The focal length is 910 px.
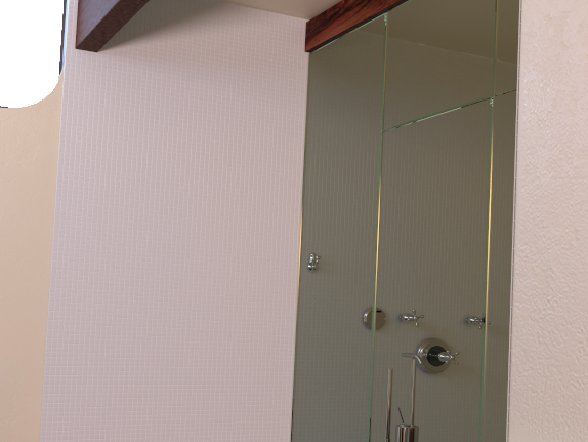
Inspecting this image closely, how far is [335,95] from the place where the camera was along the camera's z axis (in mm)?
3898

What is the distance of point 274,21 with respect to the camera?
13.6 ft

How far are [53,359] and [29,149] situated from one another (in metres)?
0.82

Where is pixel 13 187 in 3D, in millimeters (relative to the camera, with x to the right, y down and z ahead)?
(-1072, -127, 3559)

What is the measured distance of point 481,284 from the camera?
2836 millimetres

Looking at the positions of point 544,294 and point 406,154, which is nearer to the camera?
point 544,294

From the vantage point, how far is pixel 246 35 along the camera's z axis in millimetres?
4067

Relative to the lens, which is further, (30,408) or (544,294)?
(30,408)

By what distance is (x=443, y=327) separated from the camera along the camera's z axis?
300 cm

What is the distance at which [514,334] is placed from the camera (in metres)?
1.09

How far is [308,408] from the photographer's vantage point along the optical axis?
3833mm

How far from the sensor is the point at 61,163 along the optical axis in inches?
143

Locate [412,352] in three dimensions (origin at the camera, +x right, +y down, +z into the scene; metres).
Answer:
(0.42, 0.46, 3.16)

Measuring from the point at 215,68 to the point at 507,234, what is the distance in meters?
1.72

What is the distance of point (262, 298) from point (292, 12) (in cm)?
129

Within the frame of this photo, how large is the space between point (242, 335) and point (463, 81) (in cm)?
150

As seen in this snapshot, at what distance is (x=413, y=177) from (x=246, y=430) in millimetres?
1378

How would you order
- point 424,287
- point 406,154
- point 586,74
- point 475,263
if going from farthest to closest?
point 406,154 > point 424,287 > point 475,263 > point 586,74

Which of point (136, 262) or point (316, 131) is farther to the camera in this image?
point (316, 131)

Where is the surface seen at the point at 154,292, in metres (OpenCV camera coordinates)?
(-0.57, 0.30, 3.75)

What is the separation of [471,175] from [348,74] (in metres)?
1.04

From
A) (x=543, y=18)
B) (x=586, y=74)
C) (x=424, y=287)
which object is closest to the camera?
(x=586, y=74)

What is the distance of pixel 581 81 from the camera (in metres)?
1.04
